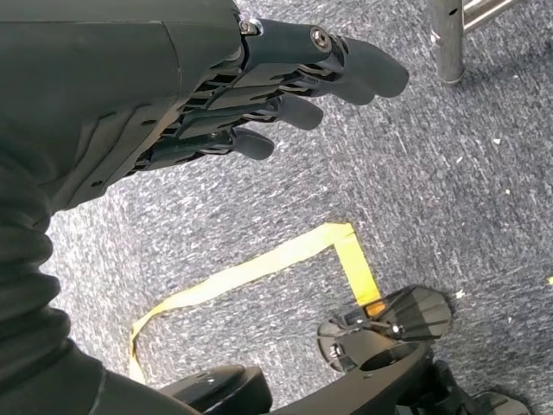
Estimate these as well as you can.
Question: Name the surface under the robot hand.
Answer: Grey speckled carpet.

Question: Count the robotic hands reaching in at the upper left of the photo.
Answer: There is one robotic hand there.

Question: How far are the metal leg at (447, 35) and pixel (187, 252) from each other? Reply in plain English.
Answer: My estimate is 52.2 cm.

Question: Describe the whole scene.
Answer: A black robotic hand and forearm reach in from the left above a speckled grey carpet. Below the hand, a strip of yellow material runs across the floor towards some dark mechanical parts at the bottom. Part of a metal frame is visible in the top right corner.

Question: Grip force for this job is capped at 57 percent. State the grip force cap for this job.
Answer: The grip force cap is 57 percent.

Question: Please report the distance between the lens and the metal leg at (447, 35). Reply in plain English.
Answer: 36.2 cm, roughly.

